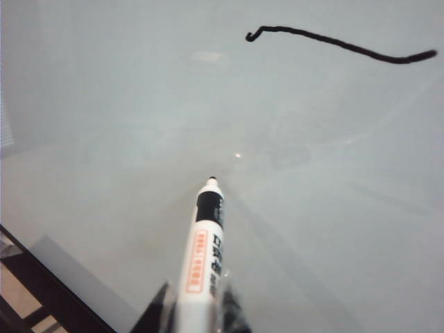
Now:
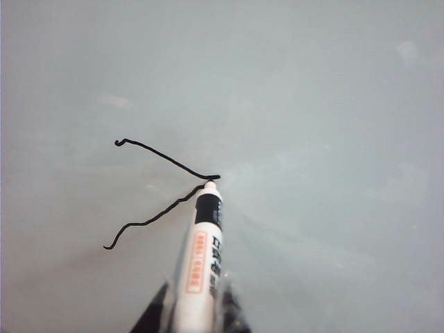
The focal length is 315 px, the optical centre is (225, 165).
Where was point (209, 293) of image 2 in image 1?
on the gripper
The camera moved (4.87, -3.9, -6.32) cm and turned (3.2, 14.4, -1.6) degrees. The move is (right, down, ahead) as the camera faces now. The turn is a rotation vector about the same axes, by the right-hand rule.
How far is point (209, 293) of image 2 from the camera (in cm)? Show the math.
In image 1: it moves with the camera, so can't triangulate
Depth by eye ≈ 10.1 cm
